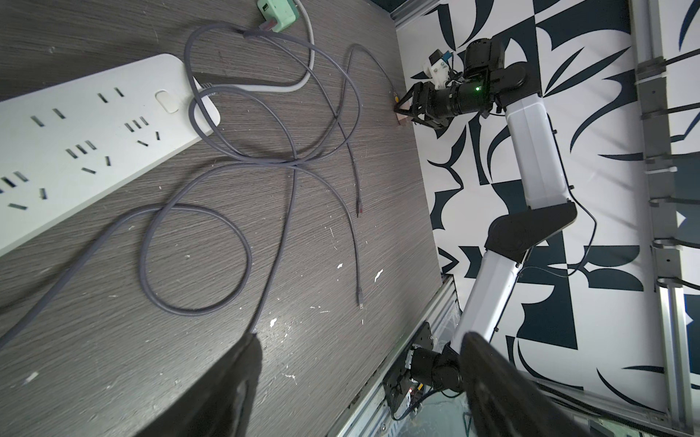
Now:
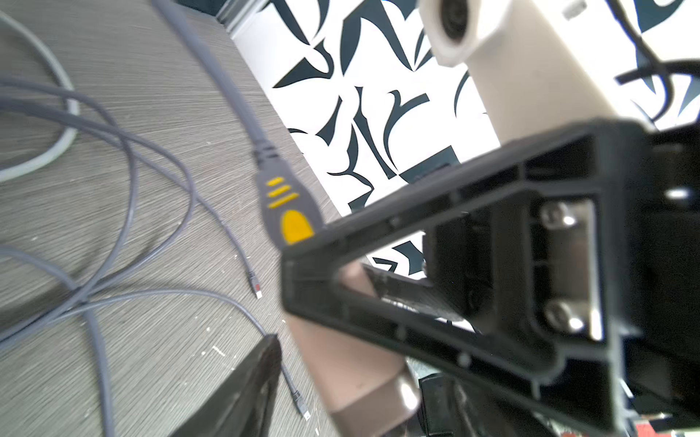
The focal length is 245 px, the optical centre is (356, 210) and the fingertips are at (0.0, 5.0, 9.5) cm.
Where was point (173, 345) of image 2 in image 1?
[315, 213]
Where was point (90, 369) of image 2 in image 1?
[286, 199]
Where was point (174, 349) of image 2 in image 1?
[315, 215]
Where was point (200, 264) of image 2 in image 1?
[337, 178]
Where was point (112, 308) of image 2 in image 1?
[301, 176]
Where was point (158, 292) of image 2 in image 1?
[318, 180]
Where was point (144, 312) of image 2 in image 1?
[310, 187]
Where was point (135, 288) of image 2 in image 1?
[311, 172]
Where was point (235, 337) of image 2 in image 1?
[341, 231]
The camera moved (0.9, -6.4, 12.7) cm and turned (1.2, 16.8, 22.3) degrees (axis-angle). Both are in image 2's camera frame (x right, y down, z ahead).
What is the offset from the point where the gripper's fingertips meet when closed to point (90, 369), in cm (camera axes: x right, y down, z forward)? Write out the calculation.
In image 1: (286, 199)
Lens distortion: small, but non-square pixels can throw off triangulation
Depth by eye ≈ 18.8 cm
Right of the camera ≈ -20.5 cm
Down from the camera ≈ 11.5 cm
From the fingertips = (right, down, depth) − fingertips = (-20.5, 11.5, 18.8) − (0.0, 5.0, 9.5) = (-20.5, 6.5, 9.3) cm
Would the fingertips close on that exact spot? no
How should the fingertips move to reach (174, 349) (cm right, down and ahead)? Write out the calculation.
In image 1: (315, 215)
Lens distortion: small, but non-square pixels can throw off triangulation
Depth by eye ≈ 23.5 cm
Right of the camera ≈ -17.6 cm
Down from the camera ≈ 12.5 cm
From the fingertips = (right, down, depth) − fingertips = (-17.6, 12.5, 23.5) − (0.0, 5.0, 9.5) = (-17.6, 7.5, 14.0) cm
Would the fingertips close on that exact spot? no
